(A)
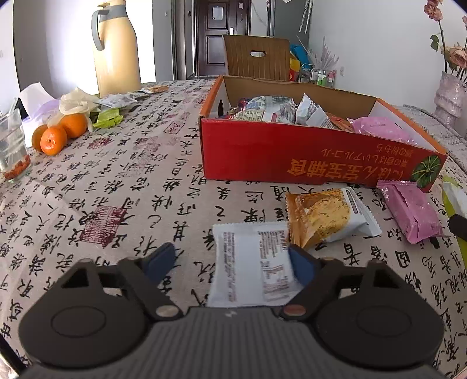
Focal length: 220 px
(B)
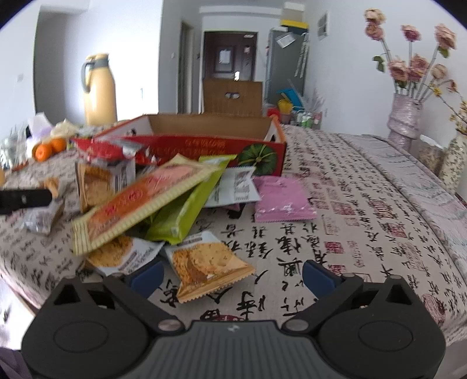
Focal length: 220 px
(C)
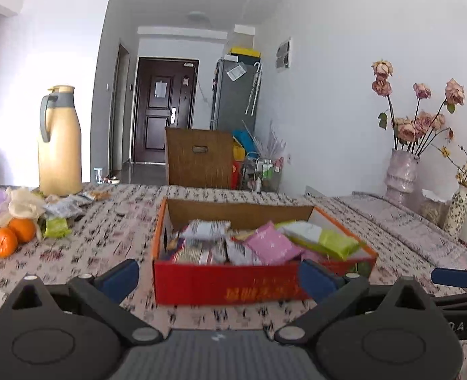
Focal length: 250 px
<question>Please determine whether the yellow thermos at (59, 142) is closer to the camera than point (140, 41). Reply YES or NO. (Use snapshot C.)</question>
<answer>YES.</answer>
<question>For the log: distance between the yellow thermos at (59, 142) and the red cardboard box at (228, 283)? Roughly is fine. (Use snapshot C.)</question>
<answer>578mm.</answer>
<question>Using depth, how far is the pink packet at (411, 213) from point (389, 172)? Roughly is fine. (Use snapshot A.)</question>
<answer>61mm.</answer>
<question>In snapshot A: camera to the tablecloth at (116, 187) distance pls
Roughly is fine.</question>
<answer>222mm.</answer>
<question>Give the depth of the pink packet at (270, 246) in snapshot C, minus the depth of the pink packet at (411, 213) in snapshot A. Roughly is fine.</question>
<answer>211mm.</answer>
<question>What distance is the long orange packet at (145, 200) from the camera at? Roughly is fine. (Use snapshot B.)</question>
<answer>203mm.</answer>
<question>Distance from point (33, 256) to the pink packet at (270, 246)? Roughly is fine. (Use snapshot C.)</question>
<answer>397mm.</answer>
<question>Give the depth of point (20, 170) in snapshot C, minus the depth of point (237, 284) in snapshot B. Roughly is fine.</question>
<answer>2104mm.</answer>
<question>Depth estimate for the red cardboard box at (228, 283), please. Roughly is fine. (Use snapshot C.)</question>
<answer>287mm.</answer>
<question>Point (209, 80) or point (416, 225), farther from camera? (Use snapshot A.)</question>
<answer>Point (209, 80).</answer>
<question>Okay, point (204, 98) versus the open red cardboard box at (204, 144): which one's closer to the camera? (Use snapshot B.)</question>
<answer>The open red cardboard box at (204, 144).</answer>
